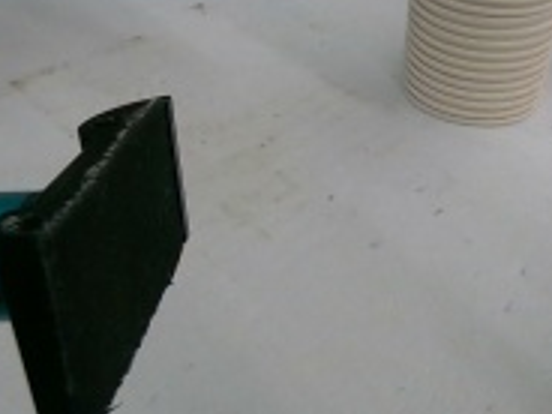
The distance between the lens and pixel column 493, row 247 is 24 cm.
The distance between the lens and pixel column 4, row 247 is 7 cm.
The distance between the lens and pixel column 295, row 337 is 22 cm.
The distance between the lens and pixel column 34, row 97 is 33 cm.
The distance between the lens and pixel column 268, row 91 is 33 cm.
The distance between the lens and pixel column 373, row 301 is 23 cm.
